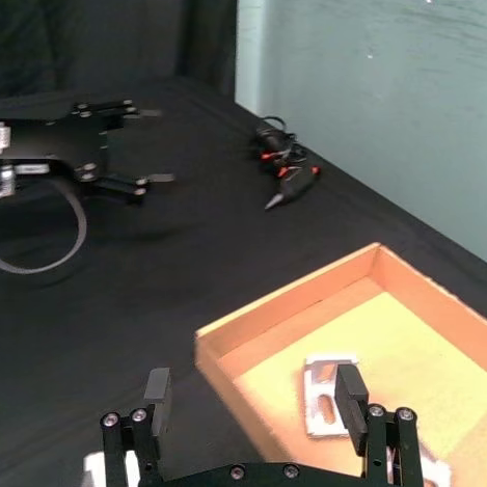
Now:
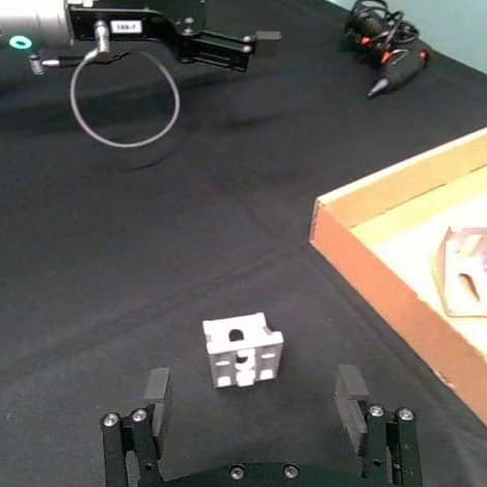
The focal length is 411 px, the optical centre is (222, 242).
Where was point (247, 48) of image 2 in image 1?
[141, 190]
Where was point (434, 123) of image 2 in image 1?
[320, 236]
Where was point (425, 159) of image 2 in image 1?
[296, 287]
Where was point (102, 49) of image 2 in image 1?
[7, 193]
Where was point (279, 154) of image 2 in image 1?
[180, 270]
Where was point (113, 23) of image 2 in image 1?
[19, 166]
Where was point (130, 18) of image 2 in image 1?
[35, 162]
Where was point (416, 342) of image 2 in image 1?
hidden
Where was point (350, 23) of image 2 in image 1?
[254, 139]
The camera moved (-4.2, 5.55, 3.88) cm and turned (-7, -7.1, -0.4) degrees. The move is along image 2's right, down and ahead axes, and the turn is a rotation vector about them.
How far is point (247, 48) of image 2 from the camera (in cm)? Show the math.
Match in image 1: (141, 190)
Lens distortion: small
Without the rotation = (141, 190) rotated by (7, 7.1, 0.4) degrees = (192, 139)
Shift in y = 139 - 48 = 91 px
Pixels from centre = 139 - 242 = -103 px
Depth = (focal length * move down - pixels from centre * move ahead) / shift = (411 * 5.55 - (-103) * 3.88) / 91 = (2281.05 - (-399.64)) / 91 = 2680.69 / 91 = 29.5 cm
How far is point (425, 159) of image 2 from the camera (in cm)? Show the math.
Match in image 1: (296, 287)
Lens distortion: small
Without the rotation = (296, 287) rotated by (7, 7.1, 0.4) degrees = (349, 238)
Shift in y = 238 - 159 = 79 px
Pixels from centre = 238 - 242 = -4 px
Depth = (focal length * move down - pixels from centre * move ahead) / shift = (411 * 5.55 - (-4) * 3.88) / 79 = (2281.05 - (-15.52)) / 79 = 2296.57 / 79 = 29.1 cm
